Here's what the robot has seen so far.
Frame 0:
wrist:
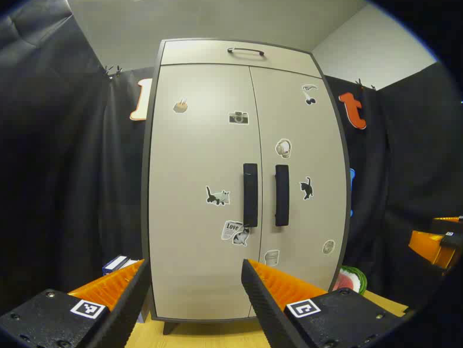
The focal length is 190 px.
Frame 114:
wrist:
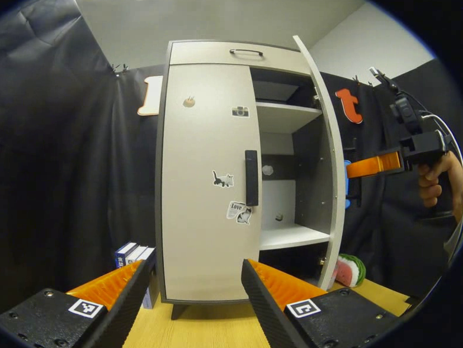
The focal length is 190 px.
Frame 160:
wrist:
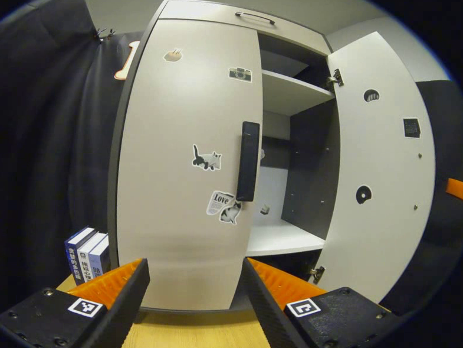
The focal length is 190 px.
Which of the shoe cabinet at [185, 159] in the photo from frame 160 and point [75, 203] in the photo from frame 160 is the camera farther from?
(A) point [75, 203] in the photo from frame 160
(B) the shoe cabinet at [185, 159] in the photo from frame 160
A
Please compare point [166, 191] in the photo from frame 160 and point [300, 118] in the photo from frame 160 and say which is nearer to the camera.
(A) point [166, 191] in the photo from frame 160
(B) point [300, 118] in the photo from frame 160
A
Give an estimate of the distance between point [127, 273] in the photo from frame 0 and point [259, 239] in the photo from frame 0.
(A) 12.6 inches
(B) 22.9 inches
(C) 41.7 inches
A
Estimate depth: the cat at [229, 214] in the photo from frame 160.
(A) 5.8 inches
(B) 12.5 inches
B
